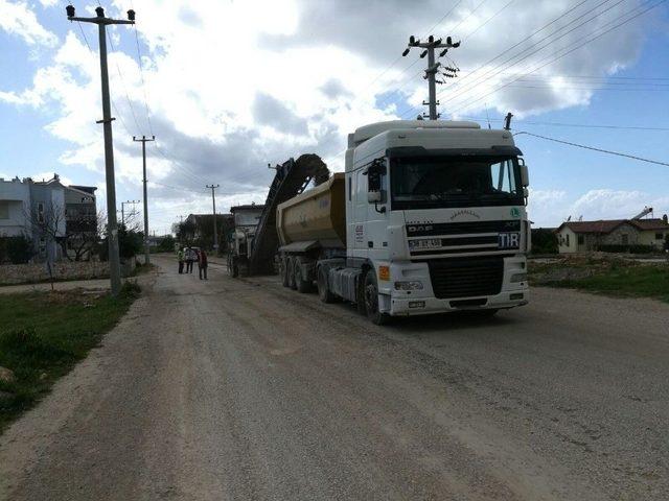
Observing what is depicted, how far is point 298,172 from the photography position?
2283 cm

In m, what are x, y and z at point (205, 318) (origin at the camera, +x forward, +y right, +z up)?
(13.70, -3.02, -1.60)

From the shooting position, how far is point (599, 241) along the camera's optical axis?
248ft

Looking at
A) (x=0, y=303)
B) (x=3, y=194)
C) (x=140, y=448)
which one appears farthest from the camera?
(x=3, y=194)

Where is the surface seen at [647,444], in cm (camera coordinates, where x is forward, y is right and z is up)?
(450, 241, -149)

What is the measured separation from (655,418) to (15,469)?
17.5 feet

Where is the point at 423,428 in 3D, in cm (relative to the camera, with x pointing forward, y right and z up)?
(513, 78, -156)

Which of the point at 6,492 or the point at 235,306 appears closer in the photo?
the point at 6,492

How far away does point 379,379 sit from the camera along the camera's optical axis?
22.9 feet

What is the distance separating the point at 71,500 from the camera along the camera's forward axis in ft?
13.1

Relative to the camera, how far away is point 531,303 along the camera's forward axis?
13664 mm

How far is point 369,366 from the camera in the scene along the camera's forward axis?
7688 mm

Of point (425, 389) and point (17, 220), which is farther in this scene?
point (17, 220)

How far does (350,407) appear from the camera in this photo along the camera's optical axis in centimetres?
586

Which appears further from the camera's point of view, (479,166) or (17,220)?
(17,220)

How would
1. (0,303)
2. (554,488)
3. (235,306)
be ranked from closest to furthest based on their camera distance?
1. (554,488)
2. (235,306)
3. (0,303)

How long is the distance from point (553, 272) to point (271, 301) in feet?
33.1

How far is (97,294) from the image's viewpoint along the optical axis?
21.3m

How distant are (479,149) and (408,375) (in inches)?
185

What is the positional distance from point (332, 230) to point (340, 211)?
0.61m

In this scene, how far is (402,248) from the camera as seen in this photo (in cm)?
976

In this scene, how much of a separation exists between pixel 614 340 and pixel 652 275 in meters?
9.53

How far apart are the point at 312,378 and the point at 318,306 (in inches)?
311
